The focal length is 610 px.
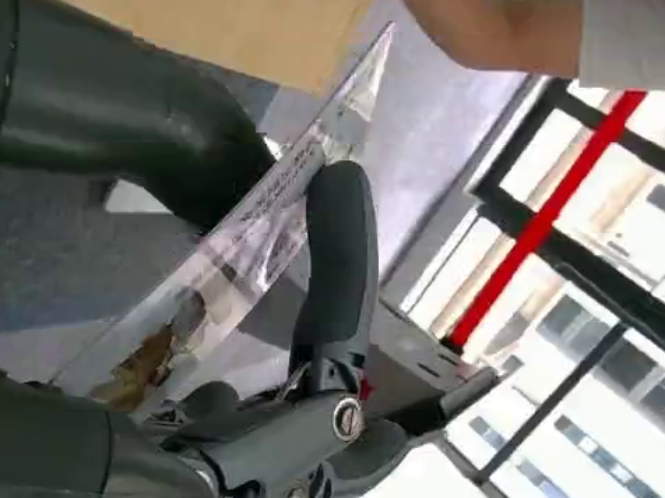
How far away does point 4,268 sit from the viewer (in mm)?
1466

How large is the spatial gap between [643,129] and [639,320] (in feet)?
3.151

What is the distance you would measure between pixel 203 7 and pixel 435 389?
849 mm

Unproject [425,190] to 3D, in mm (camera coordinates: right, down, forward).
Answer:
(482, -306, 3243)

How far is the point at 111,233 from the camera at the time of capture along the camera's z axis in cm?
166.6

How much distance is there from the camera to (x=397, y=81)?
7.754 feet

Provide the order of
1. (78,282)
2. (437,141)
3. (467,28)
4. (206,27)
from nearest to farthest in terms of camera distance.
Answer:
(206,27) → (467,28) → (78,282) → (437,141)

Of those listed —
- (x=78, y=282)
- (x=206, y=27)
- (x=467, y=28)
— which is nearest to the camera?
(x=206, y=27)

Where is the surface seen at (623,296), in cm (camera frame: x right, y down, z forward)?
(146.8, 24.4, 311.9)

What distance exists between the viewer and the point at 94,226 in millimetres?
1604

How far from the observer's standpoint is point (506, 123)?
3481 millimetres

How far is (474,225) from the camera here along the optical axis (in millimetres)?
3758

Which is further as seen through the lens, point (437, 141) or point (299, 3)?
point (437, 141)

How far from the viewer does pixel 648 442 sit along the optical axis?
3.266 m

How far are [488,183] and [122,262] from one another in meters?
2.437

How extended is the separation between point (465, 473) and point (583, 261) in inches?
60.06

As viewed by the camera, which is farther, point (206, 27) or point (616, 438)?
point (616, 438)

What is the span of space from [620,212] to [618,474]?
1.445 m

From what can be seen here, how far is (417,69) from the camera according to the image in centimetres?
242.0

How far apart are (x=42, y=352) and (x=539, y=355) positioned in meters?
2.798

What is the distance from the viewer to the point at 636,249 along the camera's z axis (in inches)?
128.33

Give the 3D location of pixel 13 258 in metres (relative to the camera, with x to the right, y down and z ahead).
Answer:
(-0.799, 0.024, 1.466)

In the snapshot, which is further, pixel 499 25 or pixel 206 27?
pixel 499 25
